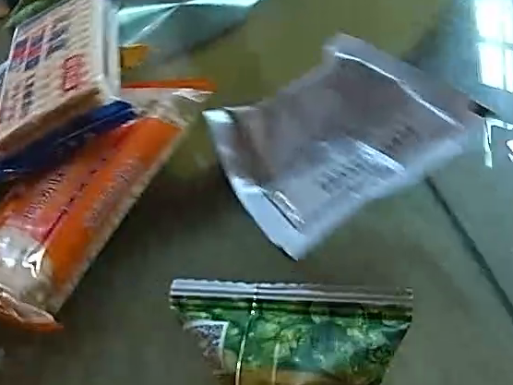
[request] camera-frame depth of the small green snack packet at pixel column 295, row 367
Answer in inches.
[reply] About 4.3 in.
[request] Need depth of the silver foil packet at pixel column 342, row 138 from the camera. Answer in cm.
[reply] Maybe 18.5 cm.
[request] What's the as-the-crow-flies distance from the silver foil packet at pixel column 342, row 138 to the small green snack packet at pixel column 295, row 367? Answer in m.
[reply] Roughly 0.101 m.
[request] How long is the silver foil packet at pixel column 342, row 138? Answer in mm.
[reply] It comes to about 77 mm.
